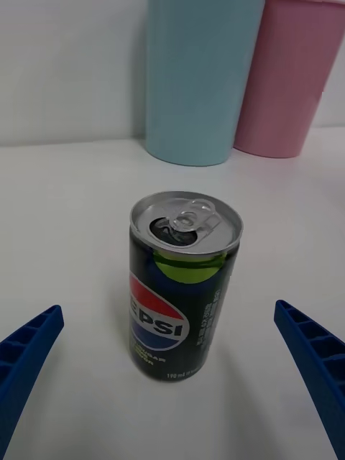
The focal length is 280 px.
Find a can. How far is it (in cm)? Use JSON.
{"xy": [182, 288], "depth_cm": 12.2}
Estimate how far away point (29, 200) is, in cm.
32.5
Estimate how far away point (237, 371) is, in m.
0.175
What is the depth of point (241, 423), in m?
0.151
